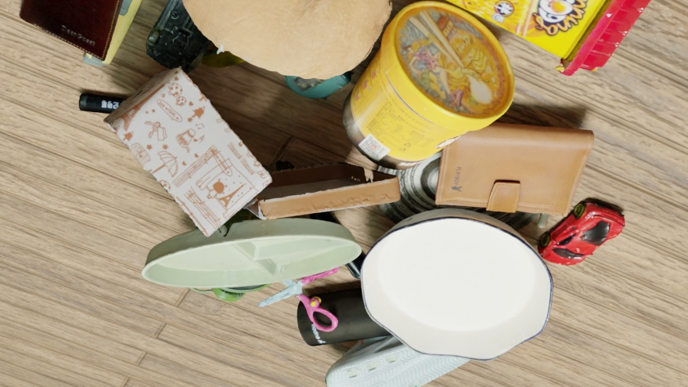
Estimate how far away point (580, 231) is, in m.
0.768
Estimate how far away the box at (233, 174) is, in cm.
68.2
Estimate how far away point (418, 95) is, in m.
0.572
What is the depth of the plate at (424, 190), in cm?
76.5
